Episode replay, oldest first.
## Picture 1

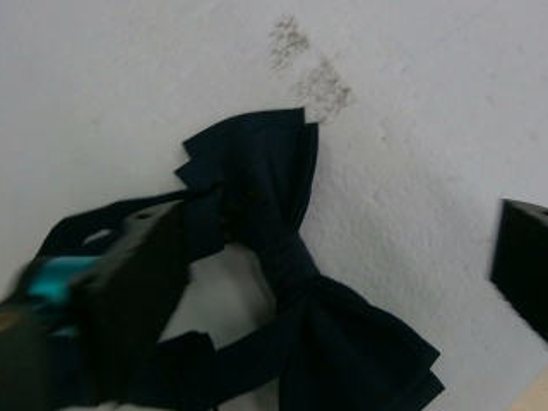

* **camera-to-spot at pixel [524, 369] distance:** 0.125 m.
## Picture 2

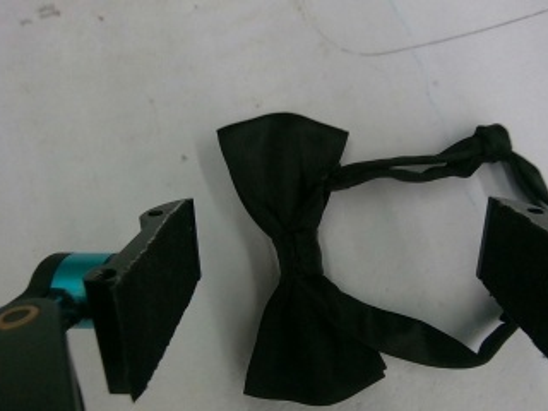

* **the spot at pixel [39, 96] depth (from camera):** 0.151 m.
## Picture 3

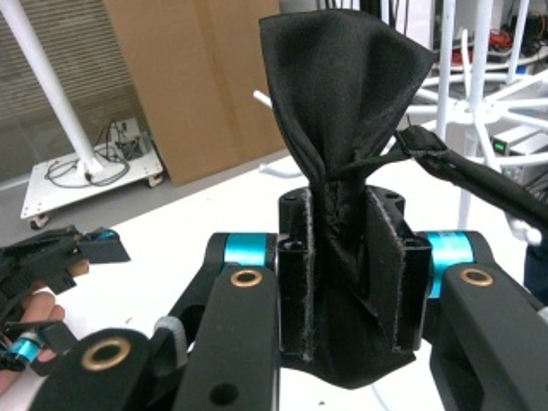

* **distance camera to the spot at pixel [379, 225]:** 0.085 m.
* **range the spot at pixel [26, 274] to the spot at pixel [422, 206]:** 0.397 m.
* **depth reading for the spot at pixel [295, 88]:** 0.089 m.
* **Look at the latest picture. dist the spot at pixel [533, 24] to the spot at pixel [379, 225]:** 3.269 m.
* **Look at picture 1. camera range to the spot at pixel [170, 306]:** 0.091 m.
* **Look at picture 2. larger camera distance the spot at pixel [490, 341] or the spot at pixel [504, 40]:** The spot at pixel [504, 40].
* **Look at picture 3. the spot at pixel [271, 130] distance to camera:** 2.014 m.
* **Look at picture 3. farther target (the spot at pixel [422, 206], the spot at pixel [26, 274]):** The spot at pixel [422, 206].
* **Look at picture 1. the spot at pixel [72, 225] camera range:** 0.124 m.
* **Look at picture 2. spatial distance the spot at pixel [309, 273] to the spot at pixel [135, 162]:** 0.079 m.
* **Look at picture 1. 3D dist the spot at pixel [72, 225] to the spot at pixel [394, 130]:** 0.123 m.
